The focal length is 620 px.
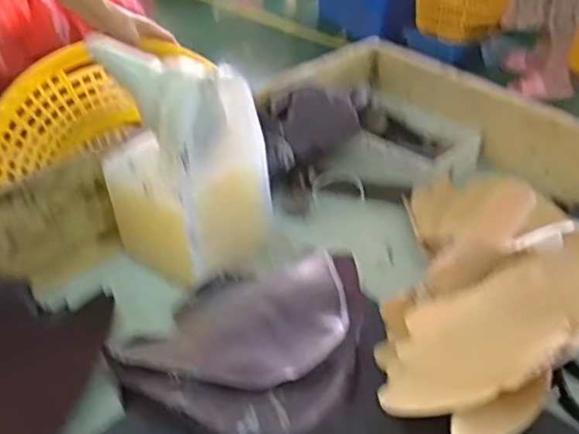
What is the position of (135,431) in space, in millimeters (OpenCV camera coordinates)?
(-113, 158, 452)

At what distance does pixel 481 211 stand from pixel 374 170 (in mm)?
157

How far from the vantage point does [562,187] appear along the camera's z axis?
0.687 m

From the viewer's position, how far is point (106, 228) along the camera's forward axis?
636mm

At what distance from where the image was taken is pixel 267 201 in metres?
0.601

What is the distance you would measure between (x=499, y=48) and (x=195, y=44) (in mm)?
1307

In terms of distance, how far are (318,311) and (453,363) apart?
0.109m

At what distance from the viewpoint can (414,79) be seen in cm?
77.5

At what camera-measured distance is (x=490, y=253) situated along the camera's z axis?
0.498 metres

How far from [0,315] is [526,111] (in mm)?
565

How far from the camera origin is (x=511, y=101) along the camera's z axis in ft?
2.251

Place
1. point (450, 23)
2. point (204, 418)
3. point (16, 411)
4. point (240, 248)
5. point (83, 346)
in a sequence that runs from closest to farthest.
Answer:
1. point (204, 418)
2. point (16, 411)
3. point (83, 346)
4. point (240, 248)
5. point (450, 23)

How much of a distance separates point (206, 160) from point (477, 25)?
7.038ft

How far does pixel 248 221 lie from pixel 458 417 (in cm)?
26.9

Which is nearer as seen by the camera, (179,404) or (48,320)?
(179,404)

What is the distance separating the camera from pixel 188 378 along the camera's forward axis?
1.436ft

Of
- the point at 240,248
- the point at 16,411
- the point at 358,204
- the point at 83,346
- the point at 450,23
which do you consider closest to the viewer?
the point at 16,411

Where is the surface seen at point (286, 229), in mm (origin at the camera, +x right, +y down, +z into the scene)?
(-4, 14, 650)

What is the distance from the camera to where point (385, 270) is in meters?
0.613

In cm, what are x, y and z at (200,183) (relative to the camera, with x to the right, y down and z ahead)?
(-7.6, -2.9, 52.5)

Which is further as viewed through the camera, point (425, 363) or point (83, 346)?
point (83, 346)

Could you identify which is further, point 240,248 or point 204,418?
point 240,248

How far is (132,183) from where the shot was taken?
0.560 m
